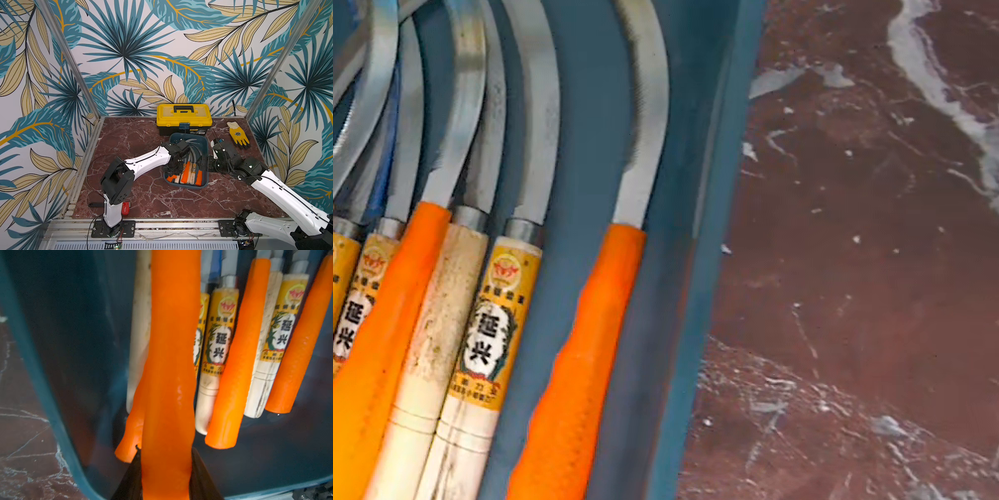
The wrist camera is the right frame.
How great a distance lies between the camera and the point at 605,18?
32.4 centimetres

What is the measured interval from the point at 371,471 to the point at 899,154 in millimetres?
246

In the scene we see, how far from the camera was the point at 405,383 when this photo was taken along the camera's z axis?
266 mm

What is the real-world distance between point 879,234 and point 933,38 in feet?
0.258

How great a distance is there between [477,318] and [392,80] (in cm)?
11.7

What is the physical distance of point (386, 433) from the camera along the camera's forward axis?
0.862 ft

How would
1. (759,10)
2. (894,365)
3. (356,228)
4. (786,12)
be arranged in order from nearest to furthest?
(759,10) → (356,228) → (894,365) → (786,12)

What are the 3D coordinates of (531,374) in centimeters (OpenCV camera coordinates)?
(-5.9, 5.1, 29.4)

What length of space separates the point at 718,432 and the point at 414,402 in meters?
0.126

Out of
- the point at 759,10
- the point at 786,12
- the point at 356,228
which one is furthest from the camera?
the point at 786,12

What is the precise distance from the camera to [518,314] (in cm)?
28.0

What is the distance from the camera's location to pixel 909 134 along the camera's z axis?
32.6 cm

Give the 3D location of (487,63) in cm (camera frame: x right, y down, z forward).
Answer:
(-8.0, -8.1, 30.3)

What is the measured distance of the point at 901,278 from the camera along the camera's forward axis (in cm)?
31.6

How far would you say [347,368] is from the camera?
256mm

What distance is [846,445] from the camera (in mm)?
304

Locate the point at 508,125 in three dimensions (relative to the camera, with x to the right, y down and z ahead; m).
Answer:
(-0.073, -0.055, 0.312)

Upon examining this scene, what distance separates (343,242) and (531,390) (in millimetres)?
105

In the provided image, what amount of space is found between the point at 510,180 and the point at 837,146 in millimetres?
135

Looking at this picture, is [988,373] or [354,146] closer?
[354,146]

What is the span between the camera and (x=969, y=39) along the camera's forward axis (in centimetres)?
33.3

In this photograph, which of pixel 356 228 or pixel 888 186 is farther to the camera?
pixel 888 186

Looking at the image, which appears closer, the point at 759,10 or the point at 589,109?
the point at 759,10
